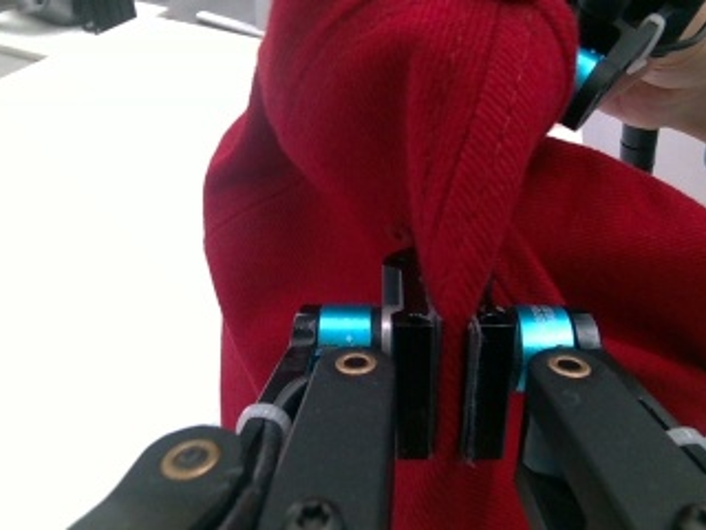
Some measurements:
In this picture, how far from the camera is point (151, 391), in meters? 0.248 m.
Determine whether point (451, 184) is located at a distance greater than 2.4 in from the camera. Yes.
